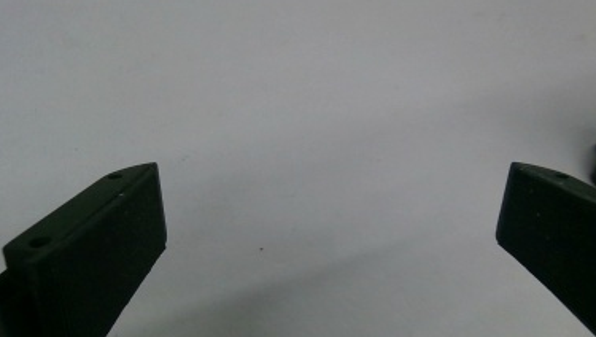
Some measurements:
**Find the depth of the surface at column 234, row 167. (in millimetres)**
approx. 151 millimetres

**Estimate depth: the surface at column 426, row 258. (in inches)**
approx. 5.6 inches

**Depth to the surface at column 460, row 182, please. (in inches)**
approx. 6.4 inches

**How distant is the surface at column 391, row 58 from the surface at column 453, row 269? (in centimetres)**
approx. 12.1 centimetres

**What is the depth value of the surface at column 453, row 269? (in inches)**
approx. 5.5 inches

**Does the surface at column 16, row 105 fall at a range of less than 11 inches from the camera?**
yes

